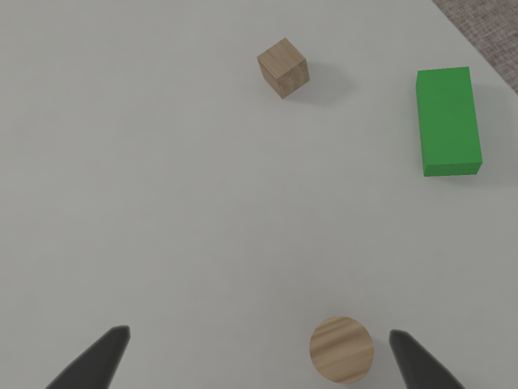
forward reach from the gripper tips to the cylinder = 0.11 metres.
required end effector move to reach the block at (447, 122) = Right by 0.12 metres / up by 0.01 metres / forward by 0.22 metres.
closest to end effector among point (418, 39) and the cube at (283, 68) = The cube at (283, 68).
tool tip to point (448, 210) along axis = 0.20 metres.
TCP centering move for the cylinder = Right by 0.04 metres / down by 0.09 metres.
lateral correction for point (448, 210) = Right by 0.12 metres.
